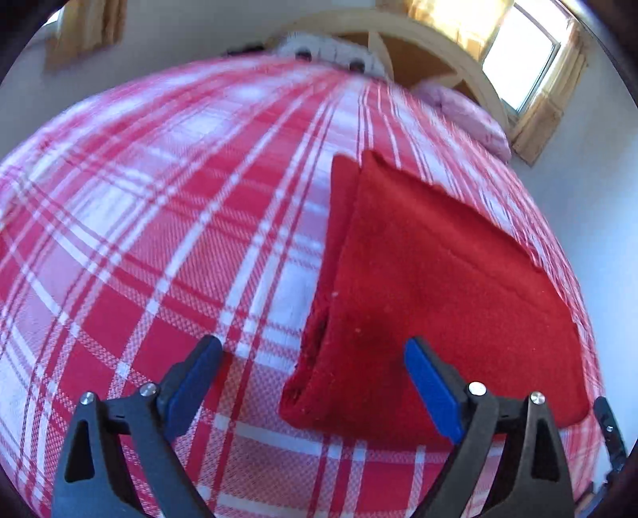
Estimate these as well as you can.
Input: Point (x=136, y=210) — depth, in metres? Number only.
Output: 0.139
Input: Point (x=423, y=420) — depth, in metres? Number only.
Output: 0.109
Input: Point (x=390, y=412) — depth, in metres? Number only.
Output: 0.109
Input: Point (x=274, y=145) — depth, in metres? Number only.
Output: 0.230
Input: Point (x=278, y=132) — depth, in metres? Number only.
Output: 0.249
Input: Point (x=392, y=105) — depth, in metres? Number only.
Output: 0.558
